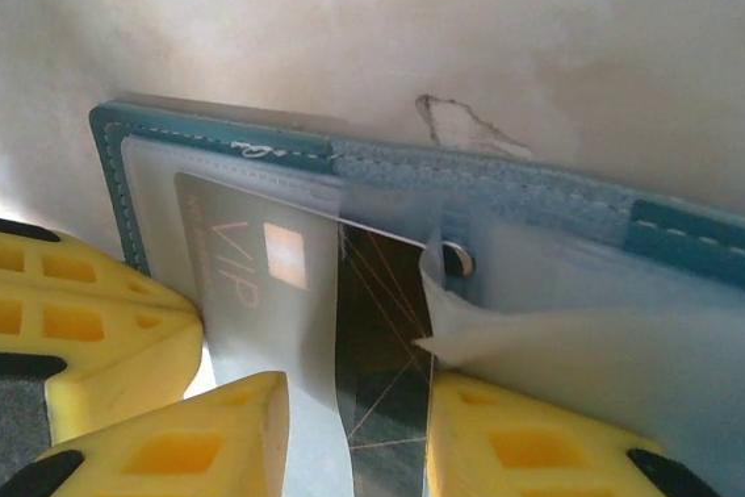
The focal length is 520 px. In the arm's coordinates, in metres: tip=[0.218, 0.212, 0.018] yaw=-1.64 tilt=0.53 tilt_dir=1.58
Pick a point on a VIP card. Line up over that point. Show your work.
VIP card: pixel (259, 260)
Going straight down, the gripper lands at: (355, 395)
Offset right in the picture ≈ -0.020 m
Offset up in the picture ≈ 0.021 m
Picture right, in the arm's axes = (cos(yaw), sin(yaw)) = (cos(-1.64), sin(-1.64)) = (-0.069, -0.998)
Picture up, in the arm's axes = (-sin(yaw), cos(yaw)) = (0.998, -0.069)
Move = offset right × picture right + offset up × picture up = -0.020 × (-0.069, -0.998) + 0.021 × (0.998, -0.069) = (0.022, 0.019) m
Goal = tip + move = (0.218, 0.212) + (0.022, 0.019) = (0.240, 0.231) m
Length of the move = √(0.022² + 0.019²) = 0.029 m
Lined up before moving (within 0.02 m)? 0.029 ≥ 0.02, so no
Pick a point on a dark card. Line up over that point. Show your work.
Dark card: pixel (385, 314)
Going straight down, the gripper lands at: (355, 395)
Offset right in the picture ≈ 0.006 m
Offset up in the picture ≈ 0.020 m
Picture right, in the arm's axes = (cos(yaw), sin(yaw)) = (cos(-1.64), sin(-1.64)) = (-0.069, -0.998)
Picture up, in the arm's axes = (-sin(yaw), cos(yaw)) = (0.998, -0.069)
Move = offset right × picture right + offset up × picture up = 0.006 × (-0.069, -0.998) + 0.020 × (0.998, -0.069) = (0.020, -0.007) m
Goal = tip + move = (0.218, 0.212) + (0.020, -0.007) = (0.238, 0.205) m
Length of the move = √(0.020² + (-0.007)²) = 0.021 m
Lined up before moving (within 0.02 m)? 0.021 ≥ 0.02, so no
